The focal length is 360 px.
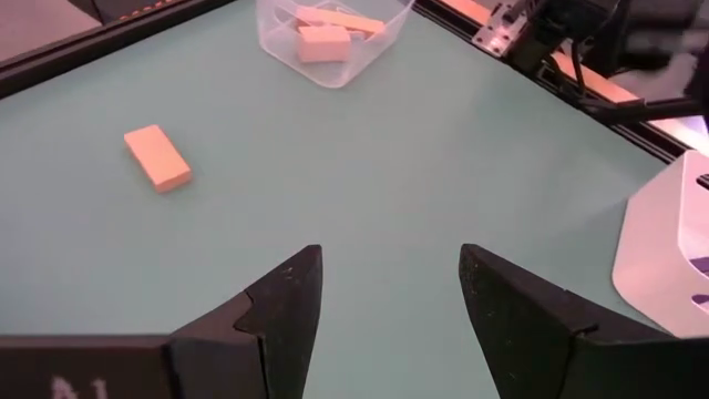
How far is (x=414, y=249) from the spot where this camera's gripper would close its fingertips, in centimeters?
23.3

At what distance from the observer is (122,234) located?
0.277 metres

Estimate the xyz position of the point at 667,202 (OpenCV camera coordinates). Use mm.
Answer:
(325, -1, 372)

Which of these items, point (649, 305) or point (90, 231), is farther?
point (649, 305)

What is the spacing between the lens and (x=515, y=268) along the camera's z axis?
87 millimetres

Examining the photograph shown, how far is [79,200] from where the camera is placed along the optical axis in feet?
0.925

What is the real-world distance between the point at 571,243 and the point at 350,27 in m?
0.365

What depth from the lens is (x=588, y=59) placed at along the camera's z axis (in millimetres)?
507

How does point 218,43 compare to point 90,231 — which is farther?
point 218,43

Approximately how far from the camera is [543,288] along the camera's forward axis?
0.246ft

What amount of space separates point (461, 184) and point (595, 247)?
0.549 ft

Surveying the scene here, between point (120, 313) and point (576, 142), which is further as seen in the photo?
point (576, 142)

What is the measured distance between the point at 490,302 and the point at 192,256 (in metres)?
0.255

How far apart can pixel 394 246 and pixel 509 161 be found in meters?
0.205

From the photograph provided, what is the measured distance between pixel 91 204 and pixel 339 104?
0.850 ft

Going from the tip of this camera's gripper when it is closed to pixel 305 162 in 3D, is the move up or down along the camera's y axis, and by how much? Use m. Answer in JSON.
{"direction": "up", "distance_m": 0.059}

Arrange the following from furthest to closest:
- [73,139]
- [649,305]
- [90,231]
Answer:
[649,305] → [73,139] → [90,231]

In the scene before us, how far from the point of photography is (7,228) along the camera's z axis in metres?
0.258

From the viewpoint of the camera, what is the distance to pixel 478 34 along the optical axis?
559 mm

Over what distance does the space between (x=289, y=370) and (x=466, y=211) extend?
33.3cm

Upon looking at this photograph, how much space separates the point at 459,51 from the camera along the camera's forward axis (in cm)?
54.1

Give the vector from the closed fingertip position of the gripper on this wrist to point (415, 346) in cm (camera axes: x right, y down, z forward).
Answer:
(3.7, 9.7, 18.0)

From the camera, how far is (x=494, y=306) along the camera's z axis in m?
0.084

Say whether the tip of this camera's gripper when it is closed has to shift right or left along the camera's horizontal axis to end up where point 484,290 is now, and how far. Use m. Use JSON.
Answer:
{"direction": "right", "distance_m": 0.021}

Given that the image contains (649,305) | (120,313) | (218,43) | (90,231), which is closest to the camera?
(120,313)

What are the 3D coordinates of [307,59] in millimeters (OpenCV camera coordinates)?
(-59, -169, 422)

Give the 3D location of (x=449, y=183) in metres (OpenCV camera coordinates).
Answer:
(0.101, -0.021, 0.394)
